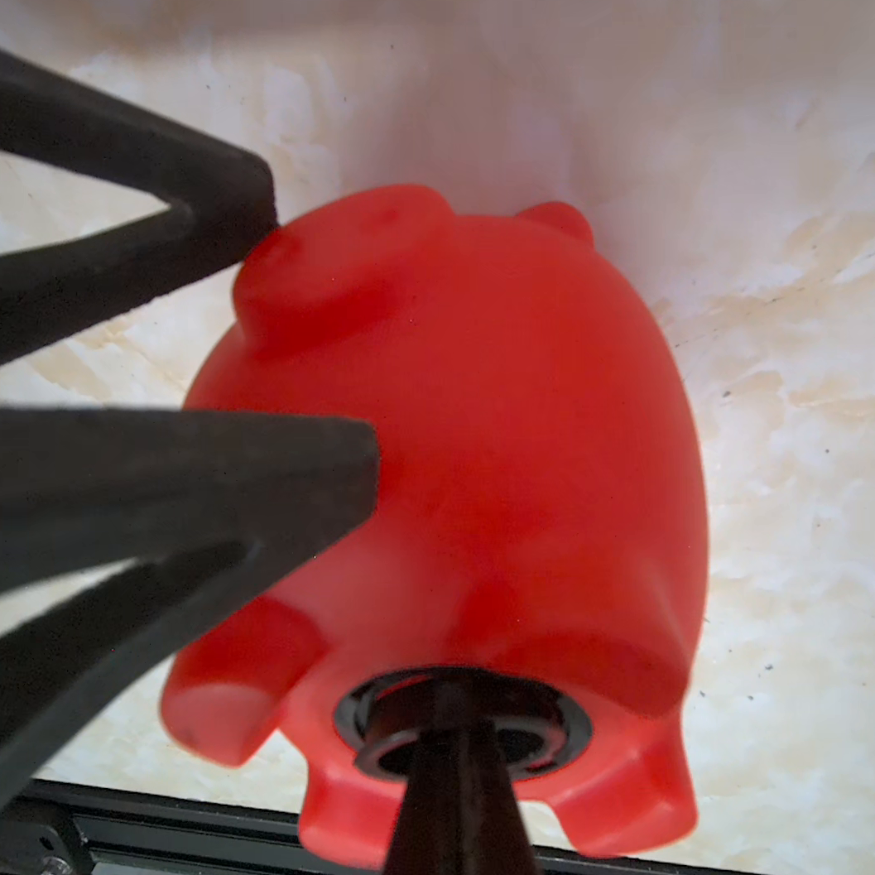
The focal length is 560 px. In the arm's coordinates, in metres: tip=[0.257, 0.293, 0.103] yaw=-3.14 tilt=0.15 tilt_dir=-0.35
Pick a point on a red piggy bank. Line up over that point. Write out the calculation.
Red piggy bank: pixel (465, 332)
Spot straight below the gripper: (503, 468)
Offset right in the image ≈ -0.002 m
Offset up in the image ≈ 0.065 m
Image right, in the arm's axes = (cos(yaw), sin(yaw)) = (cos(-3.14), sin(-3.14)) = (-1.000, -0.002)
Image up, in the arm's axes = (-sin(yaw), cos(yaw)) = (0.002, -1.000)
Move = offset right * image right + offset up * image up = -0.002 * (-1.000, -0.002) + 0.065 * (0.002, -1.000) = (0.002, -0.065) m
New position = tip + move = (0.257, 0.293) + (0.002, -0.065) = (0.259, 0.228) m
Distance to move = sqrt(0.002^2 + (-0.065)^2) = 0.065 m
Lined up before moving (within 0.02 m)? 0.065 >= 0.02, so no
